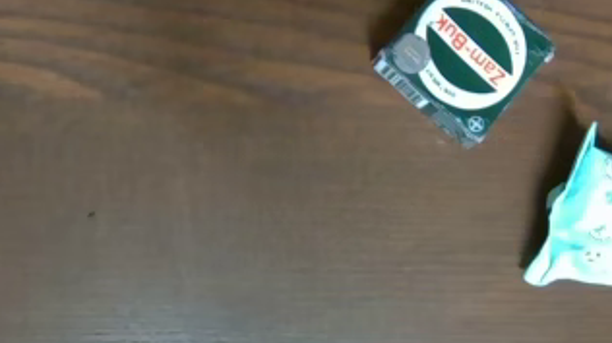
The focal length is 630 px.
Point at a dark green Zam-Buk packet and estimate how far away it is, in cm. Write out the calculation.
Pixel: (467, 51)
Edge pixels: (418, 109), (510, 4)
Size in pixels = √((510 − 418)² + (109 − 4)²) = 140 px
Physical size ≈ 6.6 cm
Distance from the camera = focal length × physical size / size in pixels = 630 × 6.6 / 140 = 29.7 cm
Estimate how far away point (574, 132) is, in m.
0.33
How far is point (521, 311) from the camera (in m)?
0.33
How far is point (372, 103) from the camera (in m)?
0.32
